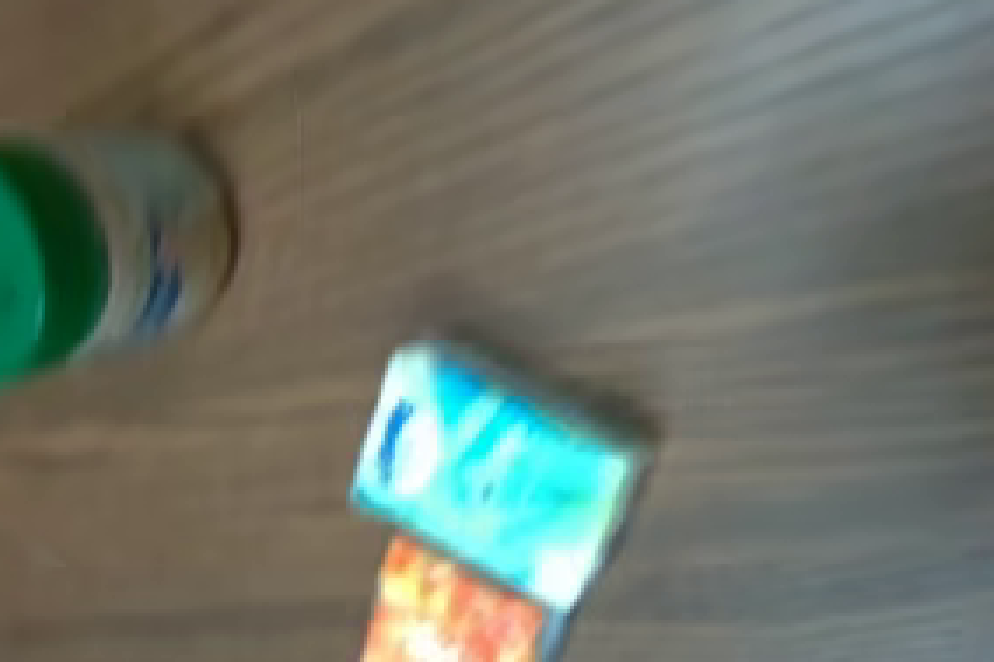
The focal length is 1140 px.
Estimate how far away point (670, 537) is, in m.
0.325
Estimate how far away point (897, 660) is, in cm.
30.6
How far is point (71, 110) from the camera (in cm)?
37.6
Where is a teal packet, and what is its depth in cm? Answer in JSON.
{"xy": [502, 474], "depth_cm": 30.9}
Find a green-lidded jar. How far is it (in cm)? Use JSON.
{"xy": [43, 243], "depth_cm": 28.6}
